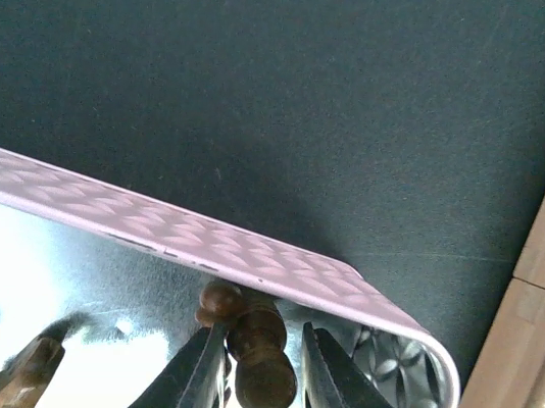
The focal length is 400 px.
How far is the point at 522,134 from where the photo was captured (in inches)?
4.92

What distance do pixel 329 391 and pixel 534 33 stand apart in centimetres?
12.3

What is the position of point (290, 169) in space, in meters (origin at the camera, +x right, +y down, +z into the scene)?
(0.005, -0.010, 0.116)

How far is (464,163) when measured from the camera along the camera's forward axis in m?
0.12

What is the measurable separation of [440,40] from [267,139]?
0.06 m

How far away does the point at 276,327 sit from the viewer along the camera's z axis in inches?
3.99

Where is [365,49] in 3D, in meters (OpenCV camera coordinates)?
(0.027, -0.044, 0.116)

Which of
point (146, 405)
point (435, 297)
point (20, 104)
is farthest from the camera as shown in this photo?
point (435, 297)

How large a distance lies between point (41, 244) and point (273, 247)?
0.06m

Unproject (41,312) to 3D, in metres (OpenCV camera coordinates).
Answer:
(-0.065, 0.030, 0.109)

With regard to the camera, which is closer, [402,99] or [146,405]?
[146,405]

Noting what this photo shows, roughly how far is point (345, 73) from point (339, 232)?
0.05 meters

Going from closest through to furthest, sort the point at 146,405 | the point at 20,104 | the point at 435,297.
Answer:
1. the point at 146,405
2. the point at 20,104
3. the point at 435,297

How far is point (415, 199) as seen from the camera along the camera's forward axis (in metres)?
0.12

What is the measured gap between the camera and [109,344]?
0.11 metres

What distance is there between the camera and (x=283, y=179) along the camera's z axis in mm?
116

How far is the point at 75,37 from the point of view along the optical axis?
0.346 feet

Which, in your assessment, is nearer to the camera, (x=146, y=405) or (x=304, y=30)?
(x=146, y=405)

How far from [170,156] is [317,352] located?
66 mm

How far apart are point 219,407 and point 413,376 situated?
4.4 centimetres

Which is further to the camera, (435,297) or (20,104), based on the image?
(435,297)

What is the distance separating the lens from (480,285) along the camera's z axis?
12.8 cm

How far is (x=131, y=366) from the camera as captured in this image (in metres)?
0.11
